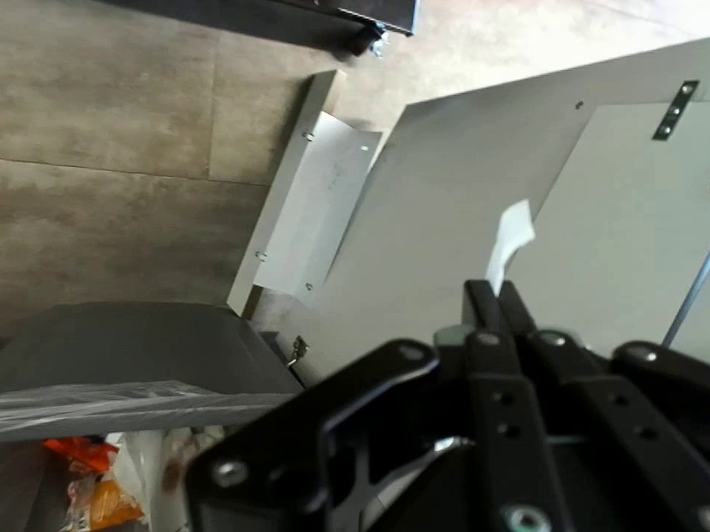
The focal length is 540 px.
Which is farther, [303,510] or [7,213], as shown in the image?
[7,213]

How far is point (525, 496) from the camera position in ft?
0.235

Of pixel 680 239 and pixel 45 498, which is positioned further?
pixel 45 498

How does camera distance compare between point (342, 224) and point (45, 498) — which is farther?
point (342, 224)

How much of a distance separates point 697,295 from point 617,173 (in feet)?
0.430

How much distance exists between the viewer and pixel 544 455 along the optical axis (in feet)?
0.268

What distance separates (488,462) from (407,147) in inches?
30.06

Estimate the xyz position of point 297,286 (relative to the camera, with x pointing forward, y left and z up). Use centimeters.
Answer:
(89.8, 9.3, -3.3)

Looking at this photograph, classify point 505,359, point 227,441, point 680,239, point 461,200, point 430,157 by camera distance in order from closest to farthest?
point 227,441 < point 505,359 < point 680,239 < point 461,200 < point 430,157

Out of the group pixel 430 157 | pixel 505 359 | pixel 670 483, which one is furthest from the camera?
pixel 430 157

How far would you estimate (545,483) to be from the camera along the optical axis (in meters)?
0.074

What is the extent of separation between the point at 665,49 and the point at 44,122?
2.675ft

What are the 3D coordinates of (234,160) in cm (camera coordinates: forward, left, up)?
(92.6, 20.2, 17.8)

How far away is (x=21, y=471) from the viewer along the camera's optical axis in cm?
62.8

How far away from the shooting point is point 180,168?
902 mm

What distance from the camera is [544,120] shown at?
0.532m

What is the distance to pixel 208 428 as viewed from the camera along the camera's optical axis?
64.8 centimetres

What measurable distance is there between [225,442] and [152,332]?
682 mm

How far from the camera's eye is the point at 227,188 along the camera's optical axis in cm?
93.3

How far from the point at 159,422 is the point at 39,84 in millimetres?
614

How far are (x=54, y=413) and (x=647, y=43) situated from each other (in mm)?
1262

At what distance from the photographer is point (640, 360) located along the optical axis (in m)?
0.115

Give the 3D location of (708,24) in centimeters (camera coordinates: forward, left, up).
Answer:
(117.9, -79.4, 54.6)
